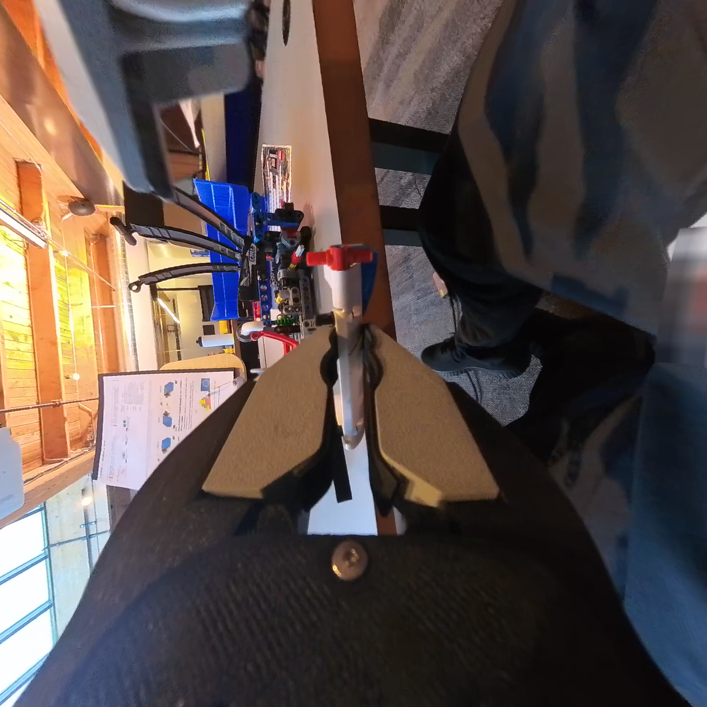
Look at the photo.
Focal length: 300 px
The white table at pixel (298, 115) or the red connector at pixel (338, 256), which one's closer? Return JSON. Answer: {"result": "red connector"}
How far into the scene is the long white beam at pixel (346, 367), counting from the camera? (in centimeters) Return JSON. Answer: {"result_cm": 13.1}
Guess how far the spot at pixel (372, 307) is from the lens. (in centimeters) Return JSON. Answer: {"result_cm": 19.8}
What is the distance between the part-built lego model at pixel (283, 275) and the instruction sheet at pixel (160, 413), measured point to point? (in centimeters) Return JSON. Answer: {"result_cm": 65.4}
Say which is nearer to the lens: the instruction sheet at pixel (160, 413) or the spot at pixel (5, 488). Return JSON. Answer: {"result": "instruction sheet at pixel (160, 413)"}
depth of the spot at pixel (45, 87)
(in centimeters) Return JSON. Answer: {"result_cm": 378.7}
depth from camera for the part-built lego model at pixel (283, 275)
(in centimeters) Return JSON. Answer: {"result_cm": 26.2}
